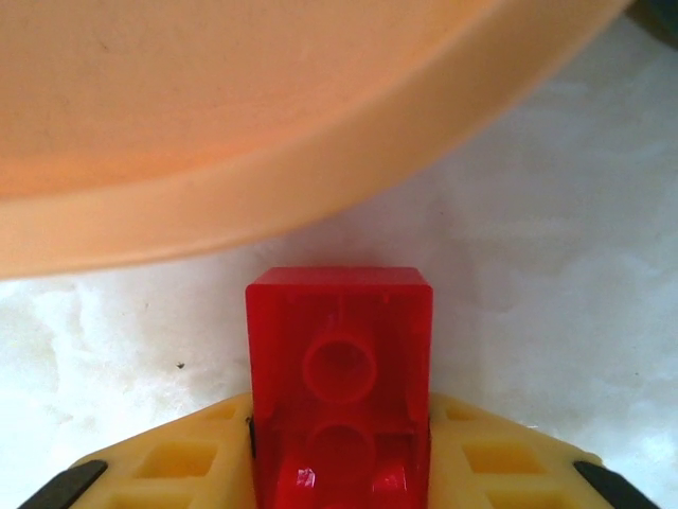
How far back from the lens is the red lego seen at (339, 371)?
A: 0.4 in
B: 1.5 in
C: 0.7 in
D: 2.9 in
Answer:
D: 2.9 in
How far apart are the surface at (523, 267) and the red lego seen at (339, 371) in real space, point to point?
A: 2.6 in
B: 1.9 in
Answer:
B: 1.9 in
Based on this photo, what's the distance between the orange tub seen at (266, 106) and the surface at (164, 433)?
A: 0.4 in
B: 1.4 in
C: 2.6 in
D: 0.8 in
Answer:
C: 2.6 in
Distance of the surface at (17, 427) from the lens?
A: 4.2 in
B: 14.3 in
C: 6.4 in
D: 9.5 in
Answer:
A: 4.2 in
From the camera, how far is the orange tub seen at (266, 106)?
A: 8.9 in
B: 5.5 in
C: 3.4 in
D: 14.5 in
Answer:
C: 3.4 in
